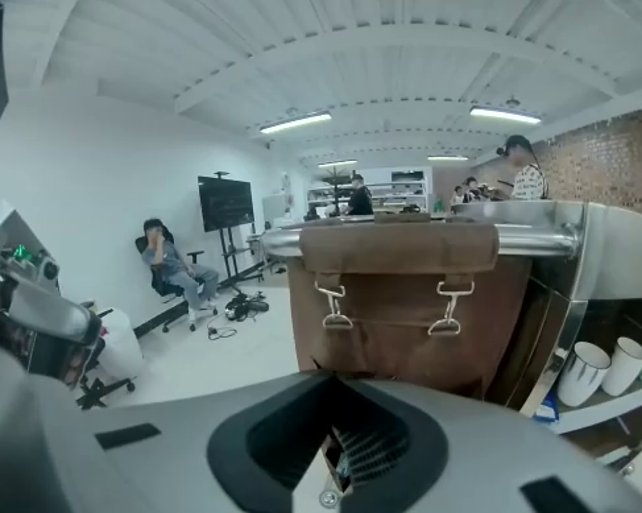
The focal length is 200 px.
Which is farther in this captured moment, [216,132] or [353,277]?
[216,132]

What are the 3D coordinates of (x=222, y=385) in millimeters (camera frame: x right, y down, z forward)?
(-834, 1048, 1353)

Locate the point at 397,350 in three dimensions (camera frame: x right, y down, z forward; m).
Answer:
(0.086, 0.105, 0.199)

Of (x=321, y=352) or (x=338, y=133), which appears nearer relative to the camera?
(x=321, y=352)

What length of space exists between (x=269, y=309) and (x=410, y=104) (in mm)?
4054

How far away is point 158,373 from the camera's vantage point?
1.419 meters

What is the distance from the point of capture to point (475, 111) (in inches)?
97.34

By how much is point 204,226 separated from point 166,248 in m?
0.827

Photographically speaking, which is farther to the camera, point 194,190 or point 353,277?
point 194,190

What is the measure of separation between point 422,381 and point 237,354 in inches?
77.26

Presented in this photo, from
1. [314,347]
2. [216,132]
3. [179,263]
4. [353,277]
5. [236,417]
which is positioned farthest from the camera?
[216,132]

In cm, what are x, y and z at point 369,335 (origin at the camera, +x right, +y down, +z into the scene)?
(5.4, 8.8, 20.5)

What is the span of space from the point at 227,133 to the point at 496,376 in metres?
4.521

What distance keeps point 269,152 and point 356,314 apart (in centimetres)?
519.0

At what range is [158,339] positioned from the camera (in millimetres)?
1920

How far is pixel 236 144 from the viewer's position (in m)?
3.586

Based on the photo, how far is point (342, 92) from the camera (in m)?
2.656

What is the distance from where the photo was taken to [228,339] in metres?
1.947

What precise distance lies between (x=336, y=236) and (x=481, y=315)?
16.3cm

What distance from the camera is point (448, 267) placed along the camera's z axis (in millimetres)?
131

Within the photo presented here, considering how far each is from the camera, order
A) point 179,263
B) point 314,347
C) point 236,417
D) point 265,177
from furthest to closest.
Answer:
point 265,177 → point 179,263 → point 314,347 → point 236,417

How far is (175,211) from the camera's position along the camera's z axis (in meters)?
2.558

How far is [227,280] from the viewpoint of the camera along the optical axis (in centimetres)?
337.4
